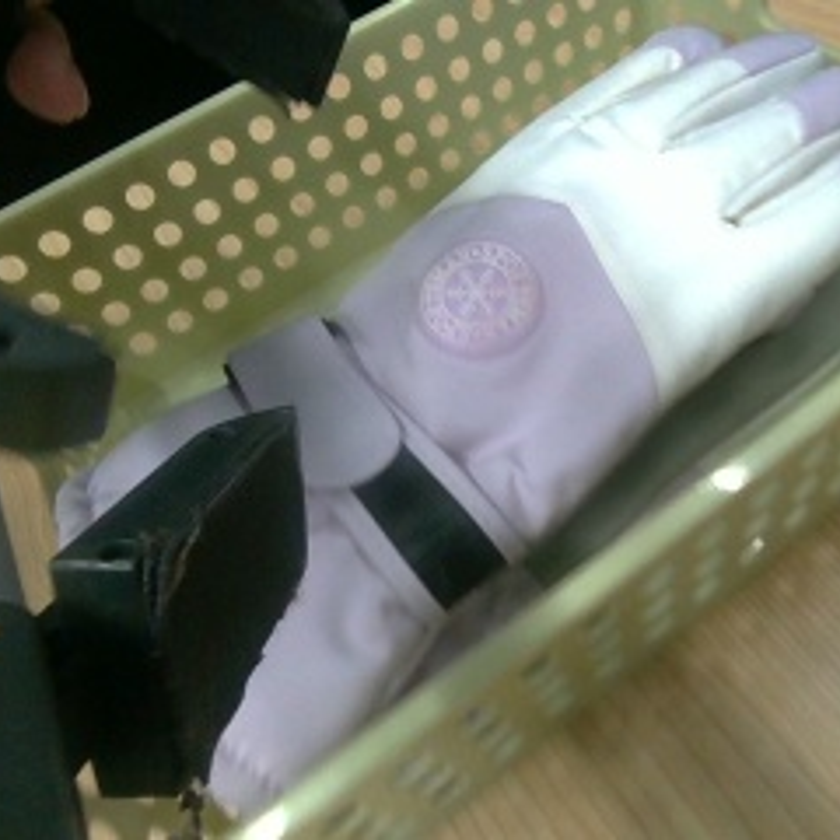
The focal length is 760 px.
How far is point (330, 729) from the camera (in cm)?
13.8
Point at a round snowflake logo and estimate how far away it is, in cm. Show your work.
Position in the image: (481, 288)
Edges: (421, 299), (540, 299)
Span in the image = 540 - 421 = 119 px
Actual span ≈ 2.7 cm
Depth = focal length × actual span / span in the image = 760 × 2.7 / 119 = 17.2 cm
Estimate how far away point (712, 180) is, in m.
0.18
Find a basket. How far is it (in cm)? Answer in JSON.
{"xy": [204, 236], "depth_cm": 25.3}
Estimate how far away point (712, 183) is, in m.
0.17
